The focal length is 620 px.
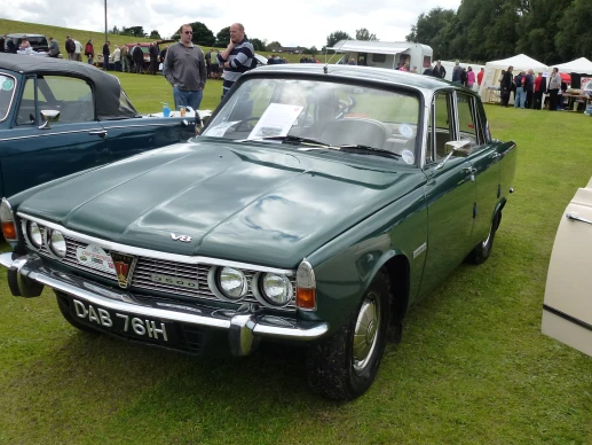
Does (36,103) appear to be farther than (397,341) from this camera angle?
Yes

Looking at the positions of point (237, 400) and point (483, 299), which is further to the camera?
point (483, 299)

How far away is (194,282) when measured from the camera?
9.14 ft

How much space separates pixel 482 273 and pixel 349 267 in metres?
2.98

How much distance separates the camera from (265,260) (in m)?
2.62

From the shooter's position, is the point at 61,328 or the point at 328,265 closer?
the point at 328,265

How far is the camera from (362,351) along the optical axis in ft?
10.8

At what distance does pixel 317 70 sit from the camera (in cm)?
431

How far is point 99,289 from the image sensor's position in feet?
9.80

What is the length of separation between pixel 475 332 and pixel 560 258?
4.02ft

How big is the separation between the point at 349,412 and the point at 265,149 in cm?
168

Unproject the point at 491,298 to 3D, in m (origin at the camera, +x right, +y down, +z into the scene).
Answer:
(1.55, 0.60, 4.85)

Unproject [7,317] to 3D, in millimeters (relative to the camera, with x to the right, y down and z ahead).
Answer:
(-1935, 636, 4218)

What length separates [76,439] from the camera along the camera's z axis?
291 centimetres

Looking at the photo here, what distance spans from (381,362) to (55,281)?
6.24 ft

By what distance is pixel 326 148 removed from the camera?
388cm

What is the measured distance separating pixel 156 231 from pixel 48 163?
124 inches

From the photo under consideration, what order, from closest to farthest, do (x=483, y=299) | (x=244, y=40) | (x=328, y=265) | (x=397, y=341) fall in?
1. (x=328, y=265)
2. (x=397, y=341)
3. (x=483, y=299)
4. (x=244, y=40)

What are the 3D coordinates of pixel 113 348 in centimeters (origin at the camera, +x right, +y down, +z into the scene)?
(-111, 76, 380)

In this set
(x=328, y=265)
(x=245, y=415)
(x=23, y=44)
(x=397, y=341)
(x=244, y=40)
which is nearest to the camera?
(x=328, y=265)

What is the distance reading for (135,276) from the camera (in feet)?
9.50

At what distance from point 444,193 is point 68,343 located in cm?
252

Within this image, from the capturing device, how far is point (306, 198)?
312 centimetres
